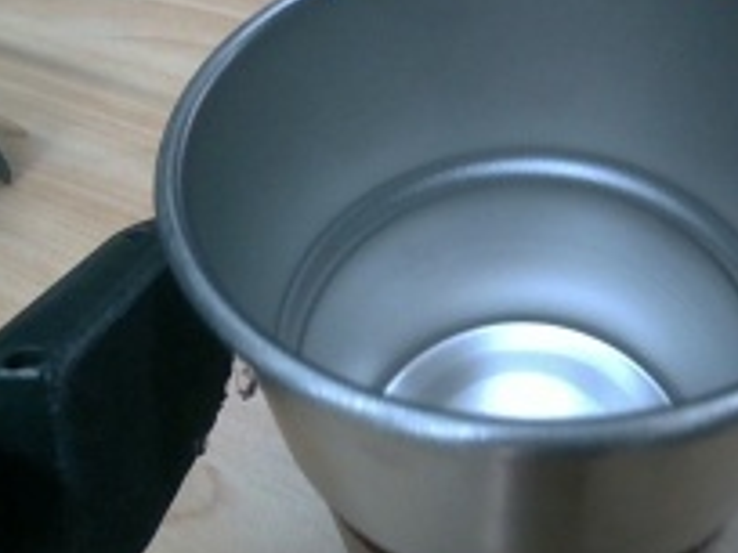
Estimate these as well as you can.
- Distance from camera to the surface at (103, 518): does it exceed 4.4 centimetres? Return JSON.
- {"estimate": true}
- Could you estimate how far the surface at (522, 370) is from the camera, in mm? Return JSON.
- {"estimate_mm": 139}
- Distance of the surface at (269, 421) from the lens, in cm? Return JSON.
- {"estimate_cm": 15.8}
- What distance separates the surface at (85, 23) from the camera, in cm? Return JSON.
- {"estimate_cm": 26.1}
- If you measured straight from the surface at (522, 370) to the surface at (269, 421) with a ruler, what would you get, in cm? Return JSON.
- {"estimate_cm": 5.1}
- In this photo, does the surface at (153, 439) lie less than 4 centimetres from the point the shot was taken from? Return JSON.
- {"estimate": false}
